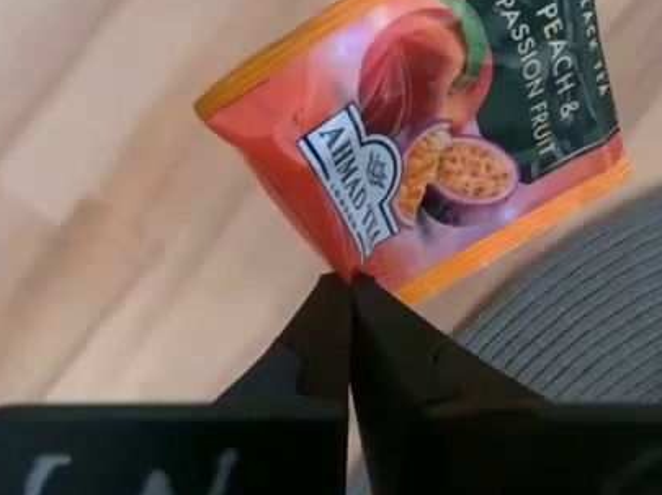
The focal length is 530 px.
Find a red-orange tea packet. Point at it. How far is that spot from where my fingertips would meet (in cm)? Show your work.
Where the fingertips would meet: at (349, 303), depth ≈ 11.0 cm
Red-orange tea packet: at (429, 107), depth ≈ 9.9 cm
Forward = object depth − fingertip depth = 9.9 − 11.0 = -1.1 cm
Right of the fingertips ≈ 1.4 cm
Down from the fingertips ≈ -3.8 cm
Distance = √(forward² + right² + down²) = √((-1.1)² + 1.4² + (-3.8)²) = 4.2 cm
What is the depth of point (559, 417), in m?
0.036
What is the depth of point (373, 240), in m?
0.104
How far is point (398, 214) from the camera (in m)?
0.104
